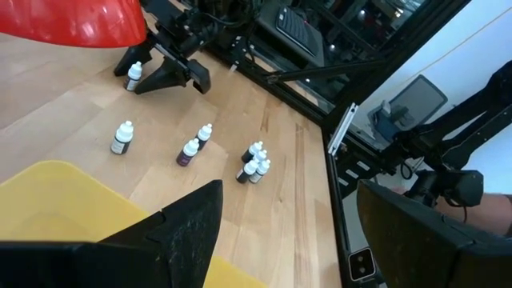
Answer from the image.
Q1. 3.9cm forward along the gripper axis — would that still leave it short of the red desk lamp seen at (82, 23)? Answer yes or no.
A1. Yes.

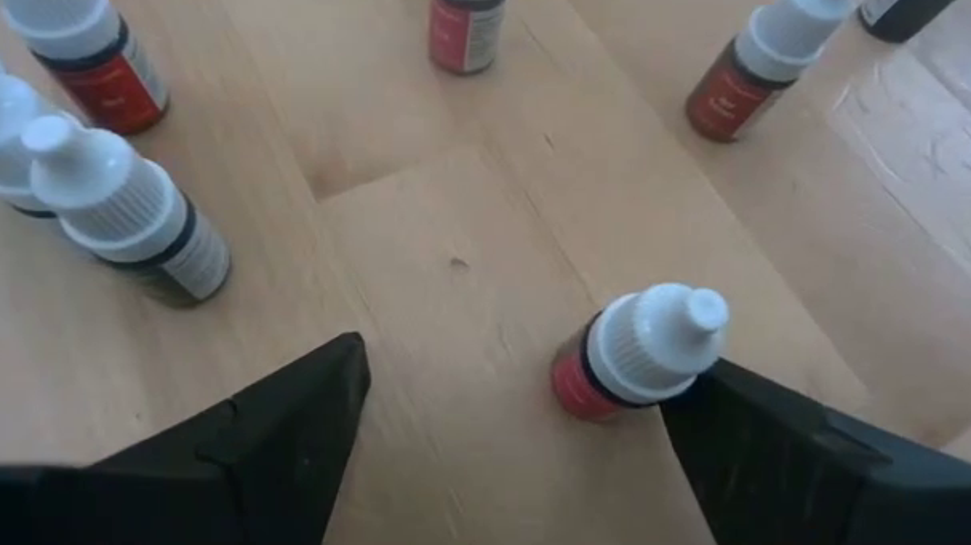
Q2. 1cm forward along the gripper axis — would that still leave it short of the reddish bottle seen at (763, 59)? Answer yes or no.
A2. Yes.

